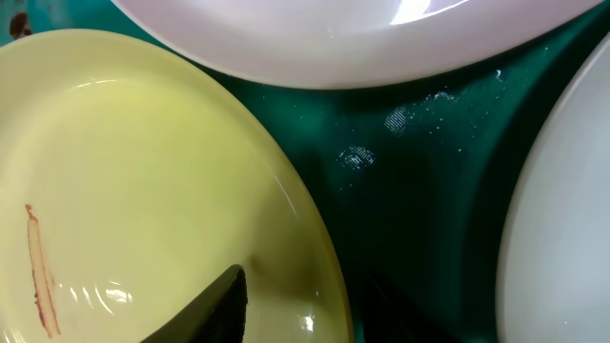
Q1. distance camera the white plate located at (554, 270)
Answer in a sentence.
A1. From where the picture was taken, the white plate located at (554, 270) is about 3 inches away.

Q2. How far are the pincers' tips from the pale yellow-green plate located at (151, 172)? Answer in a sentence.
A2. The distance separating the pale yellow-green plate located at (151, 172) from the fingertips is 3 inches.

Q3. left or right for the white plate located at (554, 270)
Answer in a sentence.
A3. The white plate located at (554, 270) is positioned to the gripper's right.

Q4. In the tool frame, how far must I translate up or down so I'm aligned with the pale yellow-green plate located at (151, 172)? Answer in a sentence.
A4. For the arm to point straight at the pale yellow-green plate located at (151, 172), its up/down shift in the end effector's frame is 1 inch up.

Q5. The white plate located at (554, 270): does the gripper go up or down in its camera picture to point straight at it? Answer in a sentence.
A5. Judging by the wrist camera, the tool tip reaches alignment with the white plate located at (554, 270) by moving up.

